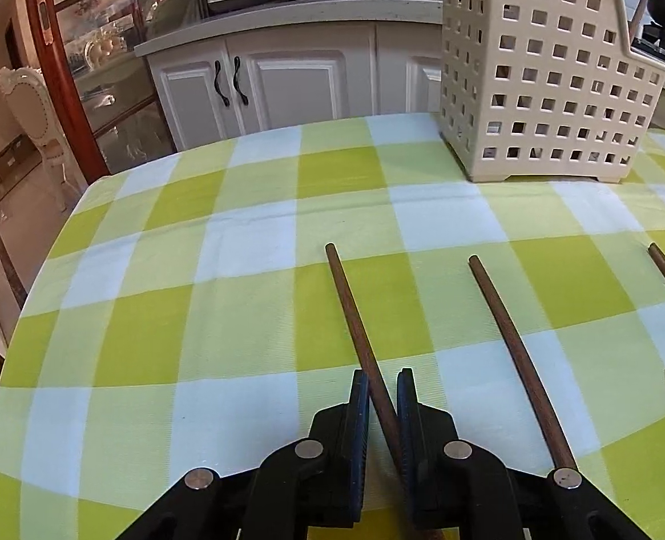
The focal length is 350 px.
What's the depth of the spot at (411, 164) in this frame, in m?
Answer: Its depth is about 0.228 meters.
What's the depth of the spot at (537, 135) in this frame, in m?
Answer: Its depth is about 0.177 meters.
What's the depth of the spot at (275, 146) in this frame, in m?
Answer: Its depth is about 0.268 meters.
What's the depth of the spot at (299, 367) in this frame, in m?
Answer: Its depth is about 0.137 meters.
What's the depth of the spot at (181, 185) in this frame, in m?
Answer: Its depth is about 0.251 meters.
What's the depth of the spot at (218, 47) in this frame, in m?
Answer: Its depth is about 0.677 meters.
